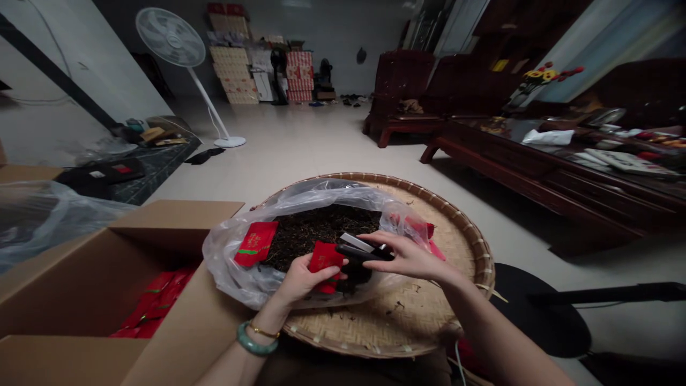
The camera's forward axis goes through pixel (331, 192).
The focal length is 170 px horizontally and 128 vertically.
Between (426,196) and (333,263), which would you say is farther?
(426,196)

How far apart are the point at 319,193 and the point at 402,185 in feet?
1.413

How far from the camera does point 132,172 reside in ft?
3.846

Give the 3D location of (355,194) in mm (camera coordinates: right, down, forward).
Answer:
(69, 8, 471)

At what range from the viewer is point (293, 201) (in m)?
0.406

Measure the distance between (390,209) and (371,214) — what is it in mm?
56

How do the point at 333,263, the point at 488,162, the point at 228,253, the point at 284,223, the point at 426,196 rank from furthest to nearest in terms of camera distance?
the point at 488,162
the point at 426,196
the point at 284,223
the point at 228,253
the point at 333,263

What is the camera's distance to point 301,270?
0.289 metres

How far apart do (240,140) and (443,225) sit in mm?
2211

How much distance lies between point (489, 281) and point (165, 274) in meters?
1.130

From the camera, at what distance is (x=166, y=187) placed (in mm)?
1372

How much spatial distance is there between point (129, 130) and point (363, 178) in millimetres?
2207

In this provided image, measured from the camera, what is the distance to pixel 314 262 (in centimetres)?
29.0

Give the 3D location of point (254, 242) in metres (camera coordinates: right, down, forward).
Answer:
(-0.184, 0.157, 0.399)

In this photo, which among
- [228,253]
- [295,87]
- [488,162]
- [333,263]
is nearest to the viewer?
[333,263]

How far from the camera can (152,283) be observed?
0.672 metres

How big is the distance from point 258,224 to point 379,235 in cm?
30.9

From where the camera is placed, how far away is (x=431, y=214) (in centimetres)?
61.0

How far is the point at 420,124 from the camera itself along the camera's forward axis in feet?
6.153

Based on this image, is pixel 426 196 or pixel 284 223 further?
pixel 426 196

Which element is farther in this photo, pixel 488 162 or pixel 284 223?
pixel 488 162

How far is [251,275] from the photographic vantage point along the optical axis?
1.150ft

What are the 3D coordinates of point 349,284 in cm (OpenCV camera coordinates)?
(4.0, 25.8, 35.6)
